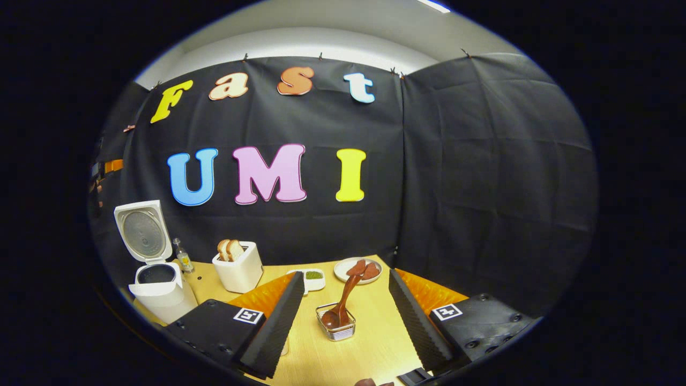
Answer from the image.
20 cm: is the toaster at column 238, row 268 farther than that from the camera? yes
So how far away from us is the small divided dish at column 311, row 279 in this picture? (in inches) around 23.6 in
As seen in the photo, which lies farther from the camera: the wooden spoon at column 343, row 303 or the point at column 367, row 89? the point at column 367, row 89
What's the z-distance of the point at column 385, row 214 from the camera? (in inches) around 38.1 in
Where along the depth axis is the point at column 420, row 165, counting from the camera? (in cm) around 88.8 cm
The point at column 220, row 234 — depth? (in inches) around 27.5 in
